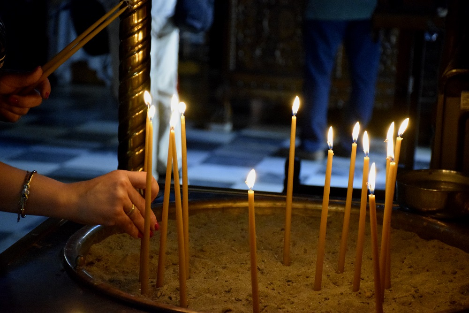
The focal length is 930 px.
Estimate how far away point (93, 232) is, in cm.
124.4
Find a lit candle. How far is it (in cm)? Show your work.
Position in the image: (179, 218)
Edges: (173, 111), (183, 307)
Size in the image = √((183 - 173)² + (307 - 111)²) = 196 px
Real size ≈ 22.6 cm
Depth = focal length · real size / size in the image = 930 · 22.6 / 196 = 107.2 cm
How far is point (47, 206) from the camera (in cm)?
110.1
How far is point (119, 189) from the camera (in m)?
1.091
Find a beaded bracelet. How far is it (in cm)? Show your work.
Position in the image: (25, 194)
Edges: (18, 221), (30, 171)
Size in the image = √((30 - 18)² + (221 - 171)²) = 51 px
Real size ≈ 6.0 cm
Depth = focal length · real size / size in the image = 930 · 6.0 / 51 = 109.4 cm
